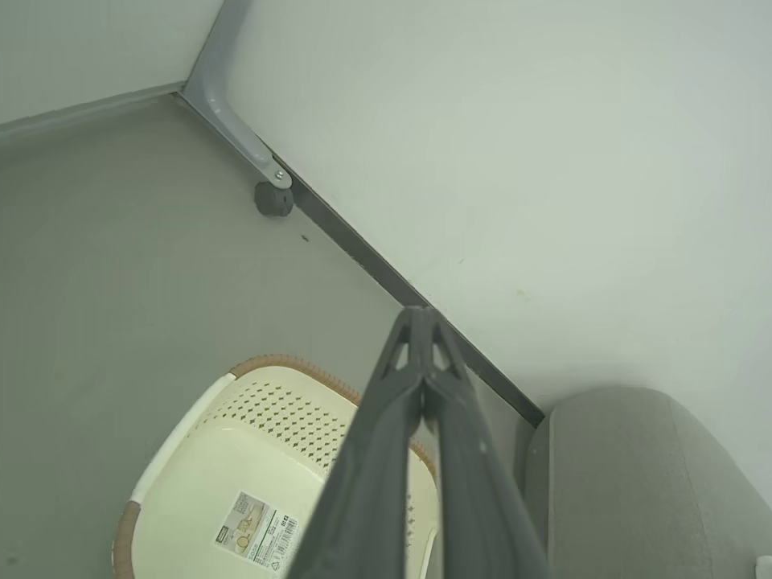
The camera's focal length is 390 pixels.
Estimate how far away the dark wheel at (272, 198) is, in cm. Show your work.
True size ≈ 6.7 cm
Endpoints: (254, 198), (293, 200)
Size in pixels = √((293 - 254)² + (200 - 198)²) = 39 px
Distance = focal length · true size / size in pixels = 390 · 6.7 / 39 = 67.0 cm
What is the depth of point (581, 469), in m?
0.672
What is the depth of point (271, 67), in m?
0.597
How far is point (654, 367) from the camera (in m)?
0.739
